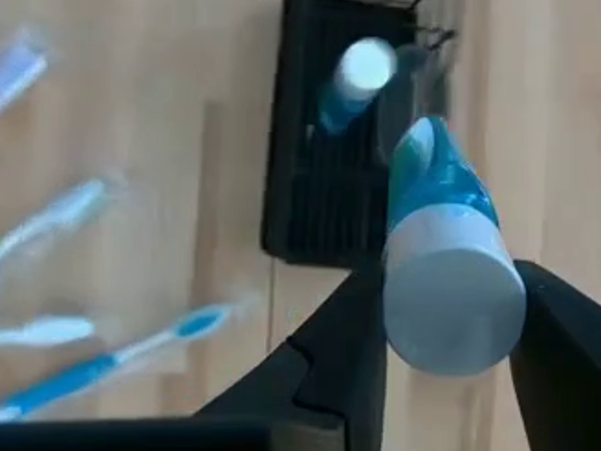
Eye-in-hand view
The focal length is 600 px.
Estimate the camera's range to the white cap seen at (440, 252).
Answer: about 0.087 m
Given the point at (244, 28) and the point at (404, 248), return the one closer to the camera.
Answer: the point at (404, 248)
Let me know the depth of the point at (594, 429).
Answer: about 0.066 m
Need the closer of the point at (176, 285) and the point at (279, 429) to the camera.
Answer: the point at (279, 429)
